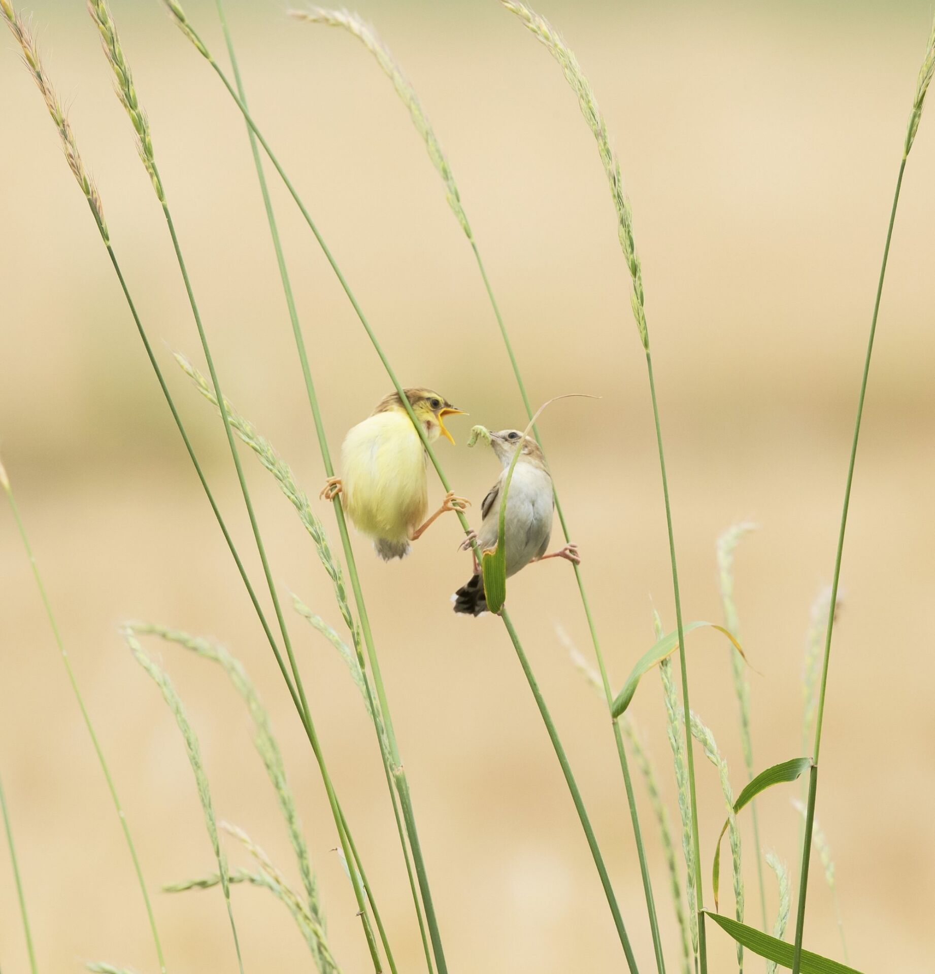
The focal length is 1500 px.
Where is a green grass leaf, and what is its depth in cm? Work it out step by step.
Location: (750, 795)
Edge pixels: (714, 906), (793, 758)
Size in the image = √((793 - 714)² + (906 - 758)²) = 168 px
Actual size ≈ 7.9 cm
Distance from the camera = focal length × actual size / size in the image = 1500 × 7.9 / 168 = 70.5 cm
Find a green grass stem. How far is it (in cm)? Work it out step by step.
Location: (325, 443)
Edge pixels: (215, 0), (427, 962)
Size in the image = √((427 - 215)² + (962 - 0)²) = 985 px
Actual size ≈ 47.9 cm
Distance from the camera = focal length × actual size / size in the image = 1500 × 47.9 / 985 = 72.9 cm
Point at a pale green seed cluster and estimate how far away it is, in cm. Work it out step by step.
Location: (261, 748)
Edge pixels: (197, 637), (329, 970)
Size in the image = √((329 - 197)² + (970 - 637)²) = 358 px
Actual size ≈ 17.3 cm
Distance from the camera = focal length × actual size / size in the image = 1500 × 17.3 / 358 = 72.5 cm
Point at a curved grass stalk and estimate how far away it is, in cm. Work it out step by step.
Location: (638, 314)
Edge pixels: (535, 13), (706, 968)
Size in the image = √((706 - 535)² + (968 - 13)²) = 970 px
Actual size ≈ 43.8 cm
Distance from the camera = focal length × actual size / size in the image = 1500 × 43.8 / 970 = 67.7 cm
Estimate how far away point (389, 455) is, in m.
1.040
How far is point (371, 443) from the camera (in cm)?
106.4
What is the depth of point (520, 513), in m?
1.057
